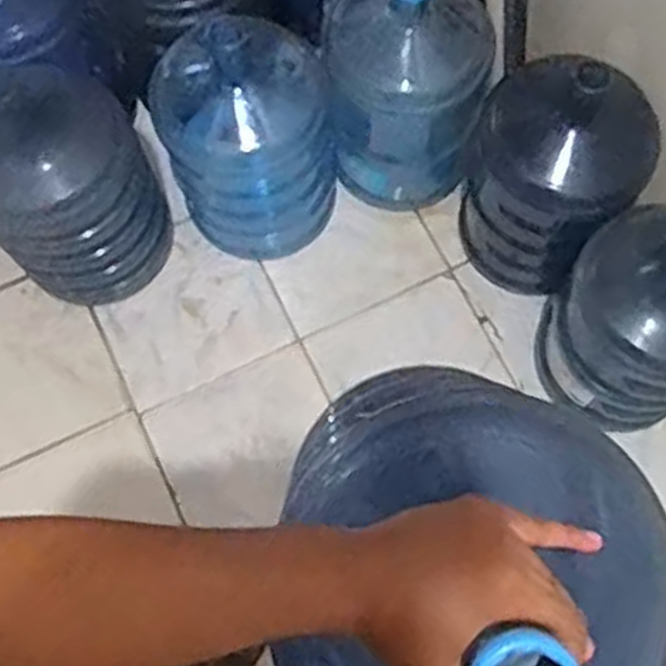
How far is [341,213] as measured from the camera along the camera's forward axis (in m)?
1.621

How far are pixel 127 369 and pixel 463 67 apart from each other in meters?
0.741

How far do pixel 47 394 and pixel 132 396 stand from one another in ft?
0.478

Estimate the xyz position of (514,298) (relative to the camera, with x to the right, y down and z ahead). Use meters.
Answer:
(0.316, -0.059, 1.573)

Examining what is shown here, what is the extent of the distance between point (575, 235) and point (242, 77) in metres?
0.542

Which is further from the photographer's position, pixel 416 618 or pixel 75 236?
pixel 75 236

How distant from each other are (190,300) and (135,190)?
258 mm

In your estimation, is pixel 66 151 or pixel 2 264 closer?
pixel 66 151

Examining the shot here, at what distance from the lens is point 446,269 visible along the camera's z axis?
158.5cm

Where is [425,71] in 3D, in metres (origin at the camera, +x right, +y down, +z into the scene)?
(0.139, -0.393, 1.367)

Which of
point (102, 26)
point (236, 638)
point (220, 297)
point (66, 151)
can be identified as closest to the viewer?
point (236, 638)

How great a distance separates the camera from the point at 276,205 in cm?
150.3

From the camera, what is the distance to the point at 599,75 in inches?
47.96

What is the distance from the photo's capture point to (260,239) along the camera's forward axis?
1.571m

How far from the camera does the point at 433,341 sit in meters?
1.546

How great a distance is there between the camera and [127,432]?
1548mm

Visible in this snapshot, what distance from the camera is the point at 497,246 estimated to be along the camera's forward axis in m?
1.491

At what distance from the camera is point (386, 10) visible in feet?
4.299

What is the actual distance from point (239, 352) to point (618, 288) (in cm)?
64.9

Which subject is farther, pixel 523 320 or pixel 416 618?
pixel 523 320

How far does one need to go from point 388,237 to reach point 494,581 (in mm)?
1192

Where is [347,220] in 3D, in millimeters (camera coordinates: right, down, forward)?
(26, -199, 1622)

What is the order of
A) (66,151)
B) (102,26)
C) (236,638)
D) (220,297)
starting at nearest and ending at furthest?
(236,638) < (66,151) < (102,26) < (220,297)
